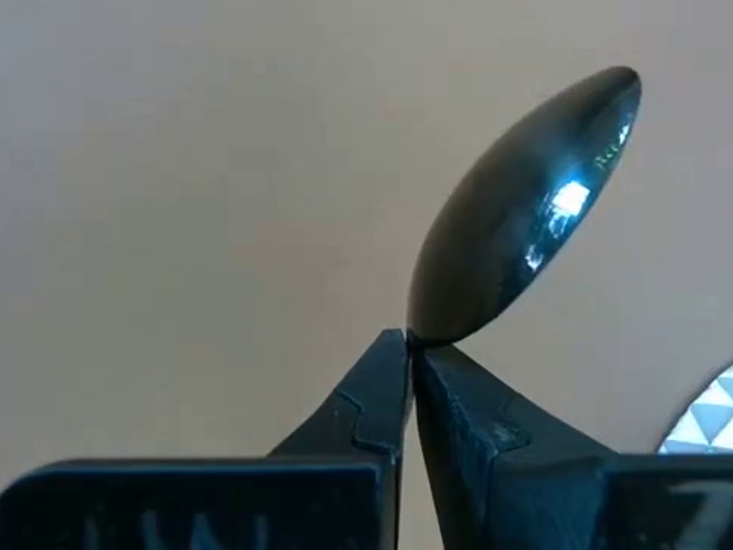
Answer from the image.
Query: Which is the far one, the small dark metallic spoon located at (523,207) or the point at (596,265)?
Result: the point at (596,265)
Query: From the camera's point of view, is the point at (281,43) more than 300 millimetres away?
Result: no
Query: Which one is less deep in the scene, the point at (452,231) or the point at (309,307)?
Result: the point at (452,231)
